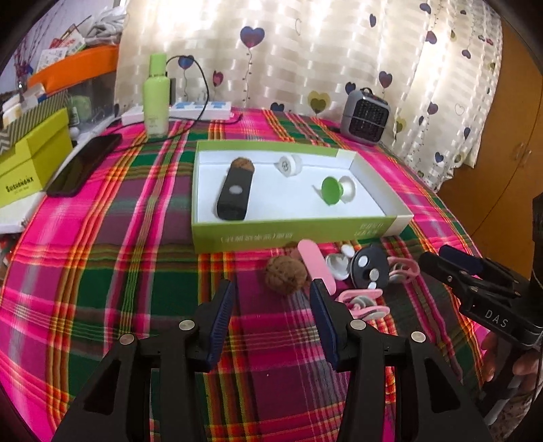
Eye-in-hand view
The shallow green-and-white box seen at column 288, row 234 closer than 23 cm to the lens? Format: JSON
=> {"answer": true}
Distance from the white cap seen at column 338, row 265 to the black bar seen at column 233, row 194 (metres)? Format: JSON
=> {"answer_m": 0.109}
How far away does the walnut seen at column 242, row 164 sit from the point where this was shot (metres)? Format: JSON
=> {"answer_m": 0.224}
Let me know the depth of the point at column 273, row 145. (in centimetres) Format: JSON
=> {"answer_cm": 25.6}
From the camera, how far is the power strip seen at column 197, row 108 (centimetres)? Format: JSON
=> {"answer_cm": 35.6}
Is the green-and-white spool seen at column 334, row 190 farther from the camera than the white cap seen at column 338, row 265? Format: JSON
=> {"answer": true}
